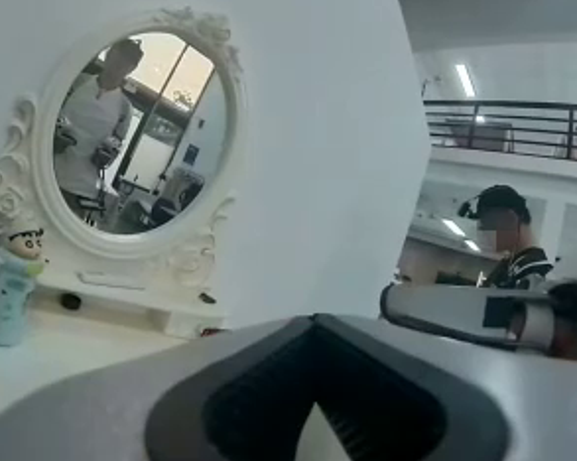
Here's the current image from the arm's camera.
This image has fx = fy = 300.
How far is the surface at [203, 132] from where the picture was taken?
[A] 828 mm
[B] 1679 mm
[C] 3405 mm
[A] 828 mm
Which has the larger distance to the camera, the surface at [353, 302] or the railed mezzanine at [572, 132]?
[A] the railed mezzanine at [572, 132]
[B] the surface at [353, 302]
[A] the railed mezzanine at [572, 132]
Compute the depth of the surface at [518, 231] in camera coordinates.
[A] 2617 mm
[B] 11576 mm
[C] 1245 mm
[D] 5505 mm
[C] 1245 mm
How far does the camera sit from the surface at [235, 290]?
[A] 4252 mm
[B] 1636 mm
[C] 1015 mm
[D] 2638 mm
[C] 1015 mm
